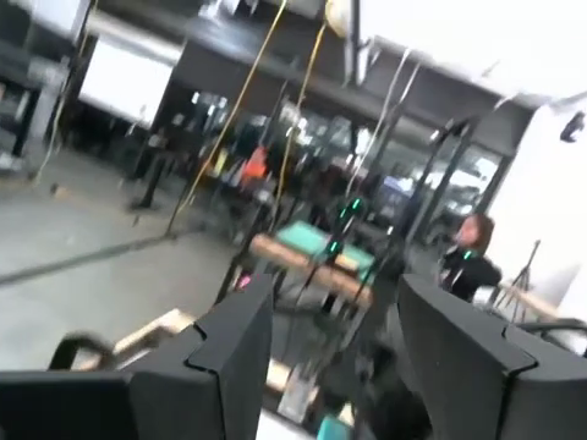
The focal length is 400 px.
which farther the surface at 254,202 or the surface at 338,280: the surface at 254,202
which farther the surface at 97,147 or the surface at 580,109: the surface at 97,147
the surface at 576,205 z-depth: 4.5 m
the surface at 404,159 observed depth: 4.9 m
